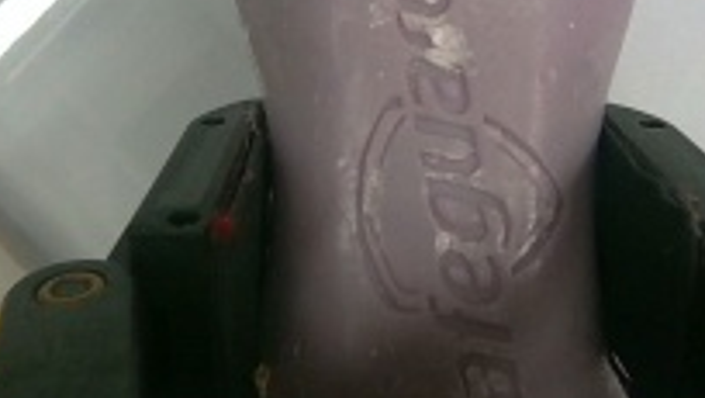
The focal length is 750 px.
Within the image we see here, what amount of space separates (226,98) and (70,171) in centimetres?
4.1

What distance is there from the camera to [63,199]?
0.178 m

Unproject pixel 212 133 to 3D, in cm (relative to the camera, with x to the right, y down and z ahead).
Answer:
(-1.7, -0.8, 9.1)

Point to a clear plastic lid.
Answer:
(29, 19)

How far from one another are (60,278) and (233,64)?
106 millimetres

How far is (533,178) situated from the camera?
84mm

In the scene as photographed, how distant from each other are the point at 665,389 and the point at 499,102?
3.4 cm

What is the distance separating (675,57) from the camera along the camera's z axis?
0.168 m

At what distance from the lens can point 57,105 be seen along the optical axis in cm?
17.3

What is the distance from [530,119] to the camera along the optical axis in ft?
0.273

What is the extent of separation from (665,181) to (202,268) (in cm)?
4.8

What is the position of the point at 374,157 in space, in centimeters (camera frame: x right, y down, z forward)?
(0.2, -0.5, 8.3)

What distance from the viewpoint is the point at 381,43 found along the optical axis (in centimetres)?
8.2

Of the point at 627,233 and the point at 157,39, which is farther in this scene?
the point at 157,39

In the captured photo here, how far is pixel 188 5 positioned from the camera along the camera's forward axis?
16.8cm

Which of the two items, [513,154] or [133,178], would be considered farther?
[133,178]

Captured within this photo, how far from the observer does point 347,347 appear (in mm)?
83

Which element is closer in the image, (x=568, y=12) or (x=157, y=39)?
(x=568, y=12)
